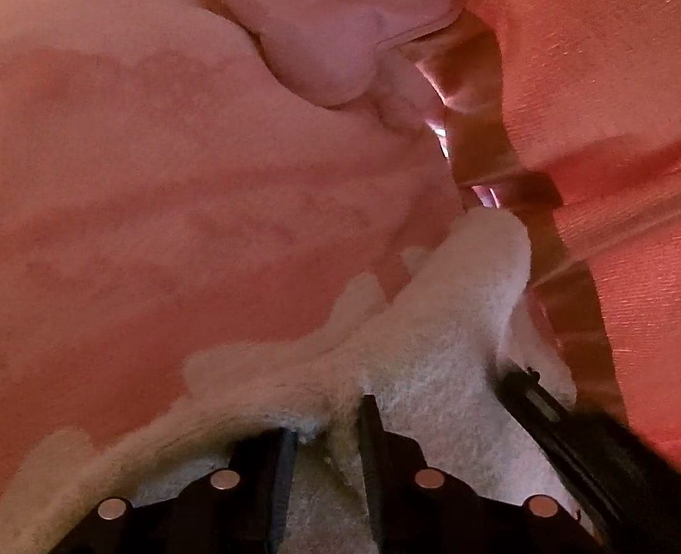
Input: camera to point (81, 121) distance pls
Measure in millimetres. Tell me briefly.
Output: The camera is 94 millimetres from point (81, 121).
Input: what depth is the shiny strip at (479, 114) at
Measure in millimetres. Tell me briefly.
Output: 291 millimetres.
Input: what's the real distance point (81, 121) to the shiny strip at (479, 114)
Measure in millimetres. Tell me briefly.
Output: My estimate is 297 millimetres.
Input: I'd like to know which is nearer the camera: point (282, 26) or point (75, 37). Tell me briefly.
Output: Closer: point (75, 37)
